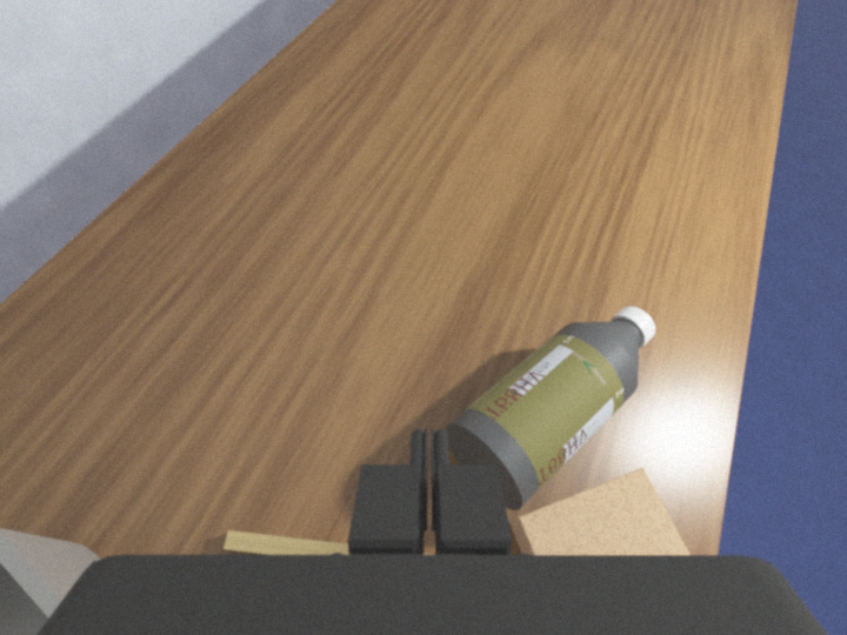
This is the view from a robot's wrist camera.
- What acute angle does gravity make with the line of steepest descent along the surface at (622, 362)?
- About 68 degrees
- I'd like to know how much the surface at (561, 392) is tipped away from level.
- About 1 degree
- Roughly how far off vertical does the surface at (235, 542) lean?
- About 90 degrees
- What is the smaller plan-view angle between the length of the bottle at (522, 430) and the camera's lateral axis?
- About 41 degrees
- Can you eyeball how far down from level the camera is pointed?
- About 60 degrees
